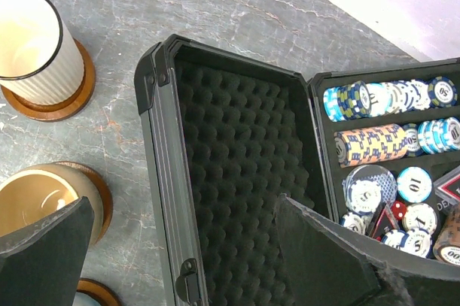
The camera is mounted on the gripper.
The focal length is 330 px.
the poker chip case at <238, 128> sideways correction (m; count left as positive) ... -0.049
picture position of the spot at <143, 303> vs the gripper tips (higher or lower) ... lower
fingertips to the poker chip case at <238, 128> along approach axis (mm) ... 135
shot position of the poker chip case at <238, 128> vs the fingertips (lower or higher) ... higher
